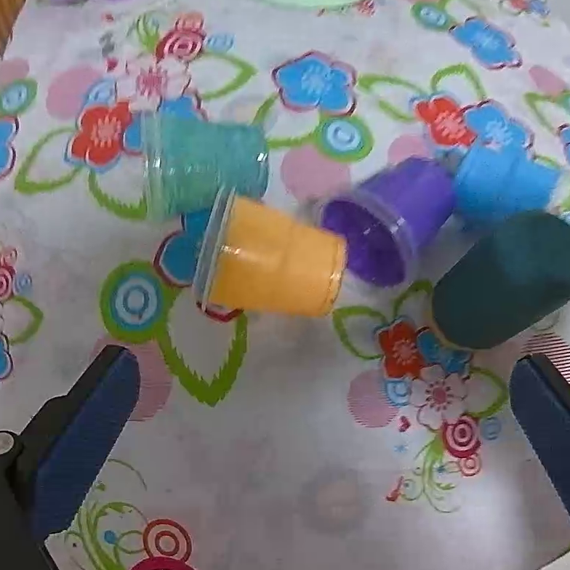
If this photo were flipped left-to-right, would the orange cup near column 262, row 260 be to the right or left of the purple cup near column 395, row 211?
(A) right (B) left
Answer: A
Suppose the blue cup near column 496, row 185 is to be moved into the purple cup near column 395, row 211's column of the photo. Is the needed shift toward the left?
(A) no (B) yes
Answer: B
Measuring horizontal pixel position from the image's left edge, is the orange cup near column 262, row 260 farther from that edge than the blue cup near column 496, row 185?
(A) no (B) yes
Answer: A
